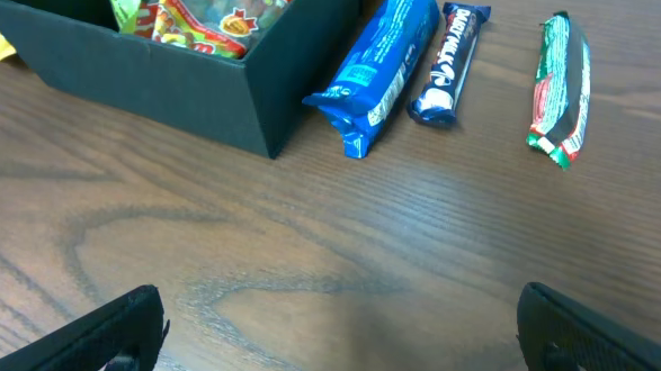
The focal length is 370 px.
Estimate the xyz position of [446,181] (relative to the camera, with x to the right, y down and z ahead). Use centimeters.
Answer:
(7.4, -0.3, 23.2)

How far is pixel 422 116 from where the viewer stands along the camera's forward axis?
0.24 metres

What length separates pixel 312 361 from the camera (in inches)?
7.04

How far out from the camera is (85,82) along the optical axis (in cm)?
24.7

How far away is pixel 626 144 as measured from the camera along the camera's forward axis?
9.55 inches

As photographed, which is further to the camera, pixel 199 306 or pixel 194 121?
pixel 194 121

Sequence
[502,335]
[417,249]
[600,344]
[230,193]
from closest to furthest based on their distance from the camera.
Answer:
[600,344]
[502,335]
[417,249]
[230,193]

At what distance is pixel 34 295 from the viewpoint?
0.20 meters

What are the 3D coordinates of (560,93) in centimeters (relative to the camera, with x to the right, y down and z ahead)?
(15.4, -6.1, 23.9)

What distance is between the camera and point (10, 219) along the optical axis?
22.8 cm

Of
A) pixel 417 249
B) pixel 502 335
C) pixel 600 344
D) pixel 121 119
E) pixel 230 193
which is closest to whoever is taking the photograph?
pixel 600 344

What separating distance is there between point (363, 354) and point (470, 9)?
0.27 metres

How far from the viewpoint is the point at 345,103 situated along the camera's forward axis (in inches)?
8.51

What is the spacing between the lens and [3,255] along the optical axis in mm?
215

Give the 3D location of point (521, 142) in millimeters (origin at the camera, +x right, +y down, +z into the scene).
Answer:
(131, -30, 247)

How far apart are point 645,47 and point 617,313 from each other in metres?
0.24

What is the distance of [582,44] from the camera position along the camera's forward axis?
267 millimetres

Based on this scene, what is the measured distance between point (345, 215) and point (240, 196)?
67mm

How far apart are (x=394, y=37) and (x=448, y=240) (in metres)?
0.14

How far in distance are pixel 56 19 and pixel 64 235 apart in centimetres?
12.4

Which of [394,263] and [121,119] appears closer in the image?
[394,263]

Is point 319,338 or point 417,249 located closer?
point 319,338

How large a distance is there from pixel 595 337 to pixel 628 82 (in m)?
0.29
